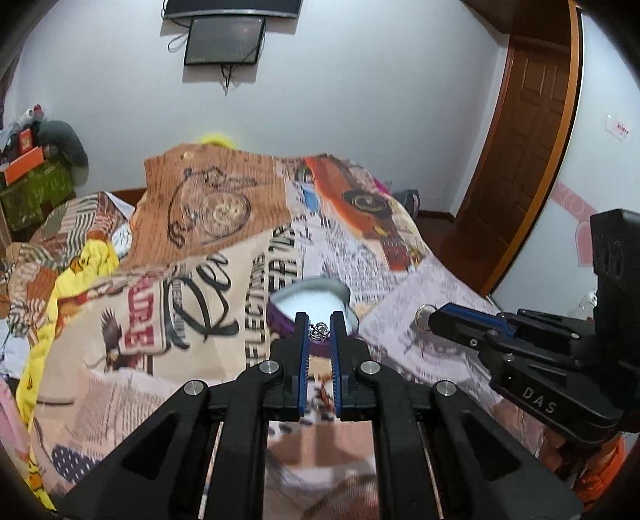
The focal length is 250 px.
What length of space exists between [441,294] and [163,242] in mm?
578

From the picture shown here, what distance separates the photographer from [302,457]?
0.465 ft

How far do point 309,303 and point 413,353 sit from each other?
0.137 m

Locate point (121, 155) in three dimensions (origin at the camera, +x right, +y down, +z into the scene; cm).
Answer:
(-119.6, -61.3, 101.4)

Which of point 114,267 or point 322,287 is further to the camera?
point 114,267

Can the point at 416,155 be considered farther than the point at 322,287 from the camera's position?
Yes

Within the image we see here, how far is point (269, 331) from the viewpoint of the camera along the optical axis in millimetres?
267

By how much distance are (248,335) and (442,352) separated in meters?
0.230

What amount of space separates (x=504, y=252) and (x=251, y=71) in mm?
2149

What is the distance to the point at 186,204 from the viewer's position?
1.681ft

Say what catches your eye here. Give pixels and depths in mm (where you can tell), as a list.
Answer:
- purple heart-shaped jewelry box [280, 320]: 246 mm
- small silver crown ring [319, 331]
- wooden door [532, 140]

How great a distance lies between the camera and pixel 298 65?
1066mm

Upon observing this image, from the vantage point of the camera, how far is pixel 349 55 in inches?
42.64

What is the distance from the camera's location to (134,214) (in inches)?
20.56

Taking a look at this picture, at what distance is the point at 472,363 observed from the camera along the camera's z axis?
0.240 m

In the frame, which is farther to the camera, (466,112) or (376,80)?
(466,112)

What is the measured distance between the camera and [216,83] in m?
1.000

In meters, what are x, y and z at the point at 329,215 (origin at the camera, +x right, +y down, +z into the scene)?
(0.024, -0.114, 0.650)
